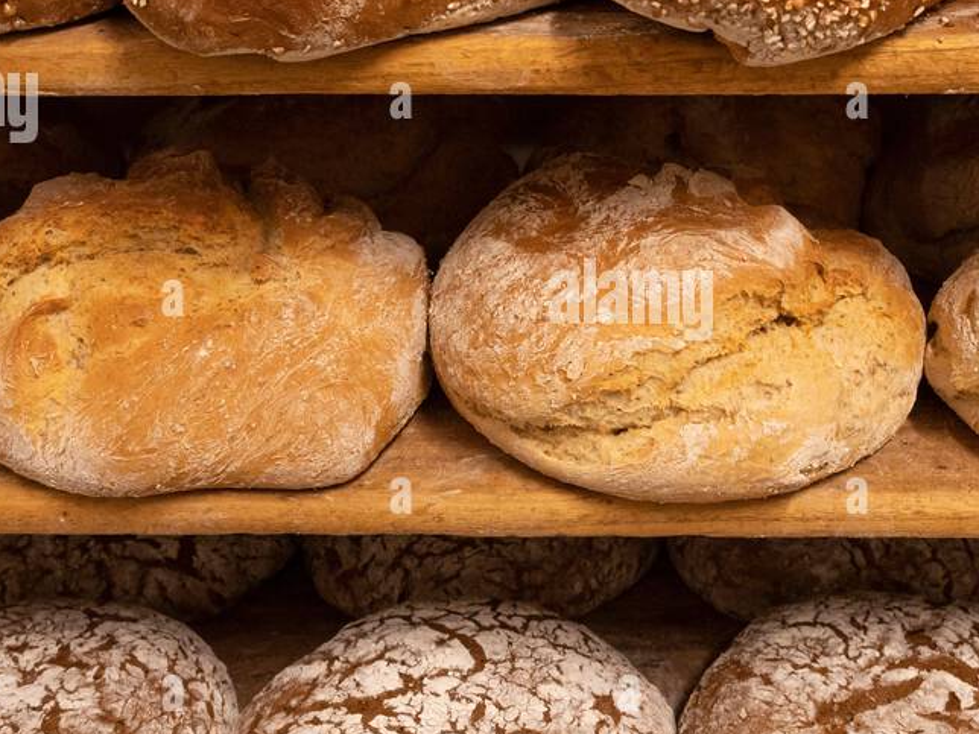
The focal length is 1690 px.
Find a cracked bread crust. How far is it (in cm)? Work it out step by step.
Location: (657, 368)
Opposite edges: (432, 300), (918, 371)
Span in the image = √((918 - 432)² + (371 - 300)²) = 491 px
Real span ≈ 24.2 cm
Distance = focal length × real span / span in the image = 1690 × 24.2 / 491 = 83.3 cm
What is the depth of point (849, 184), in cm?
97.4
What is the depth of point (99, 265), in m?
0.843
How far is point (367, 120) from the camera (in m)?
0.968
